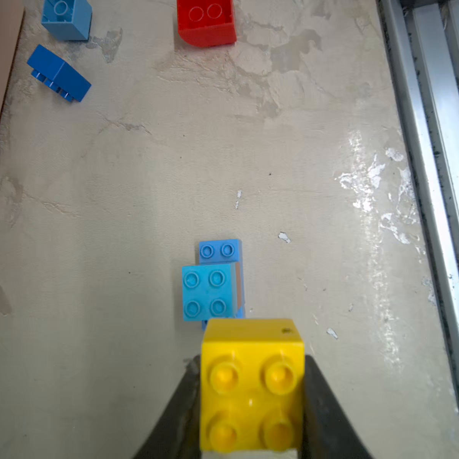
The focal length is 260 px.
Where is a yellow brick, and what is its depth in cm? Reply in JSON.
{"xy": [251, 349], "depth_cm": 7.3}
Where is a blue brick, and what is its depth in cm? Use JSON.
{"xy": [67, 15], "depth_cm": 22.6}
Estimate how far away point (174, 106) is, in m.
0.230
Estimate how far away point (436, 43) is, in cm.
21.8
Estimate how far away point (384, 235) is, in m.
0.205
